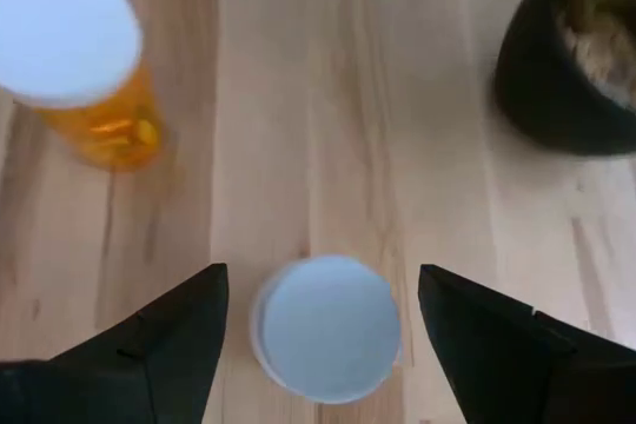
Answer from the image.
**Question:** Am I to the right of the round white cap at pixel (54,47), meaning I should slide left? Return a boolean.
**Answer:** true

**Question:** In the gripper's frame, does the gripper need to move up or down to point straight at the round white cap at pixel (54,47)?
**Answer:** up

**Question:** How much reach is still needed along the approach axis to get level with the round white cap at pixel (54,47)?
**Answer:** roughly 2.2 cm

